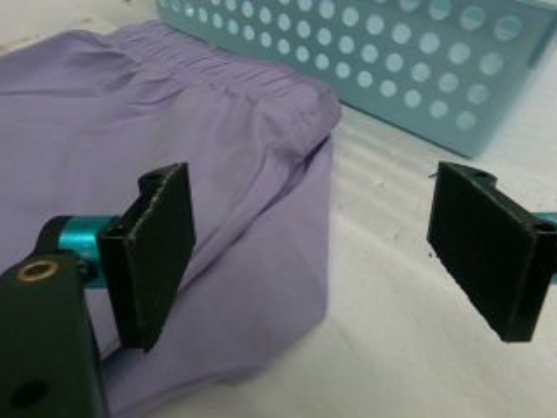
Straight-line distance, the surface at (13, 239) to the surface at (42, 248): 0.093 m.
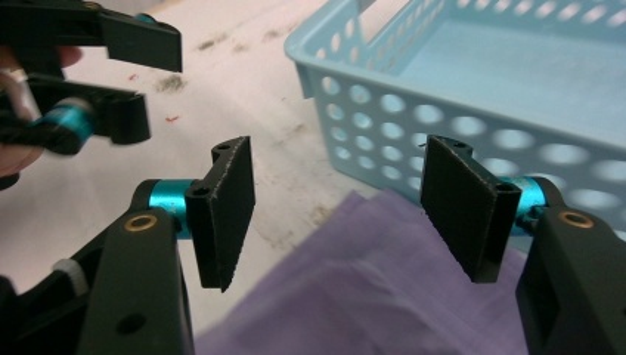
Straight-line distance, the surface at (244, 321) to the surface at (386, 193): 0.098 m.
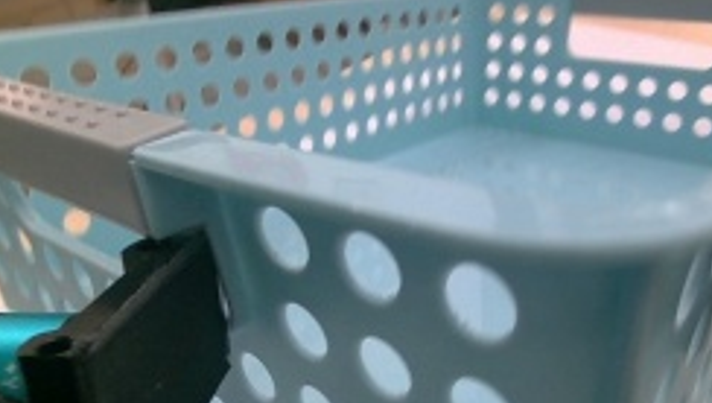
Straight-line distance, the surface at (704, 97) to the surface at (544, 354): 0.286 m.
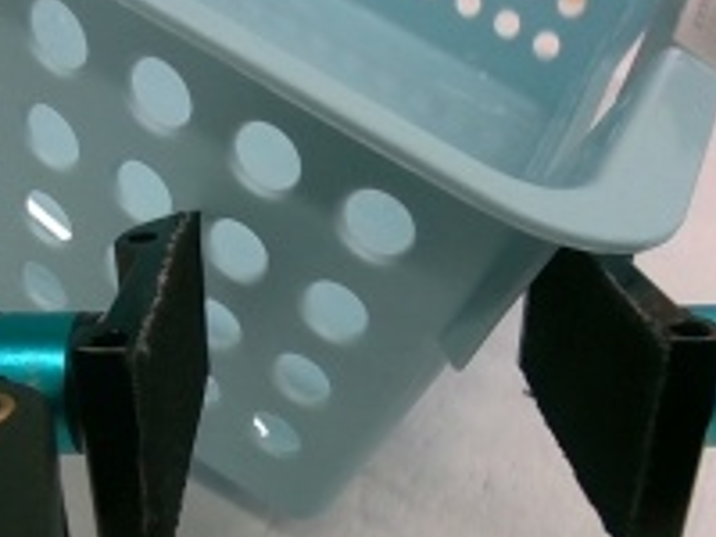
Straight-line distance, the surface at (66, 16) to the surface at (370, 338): 0.059 m.
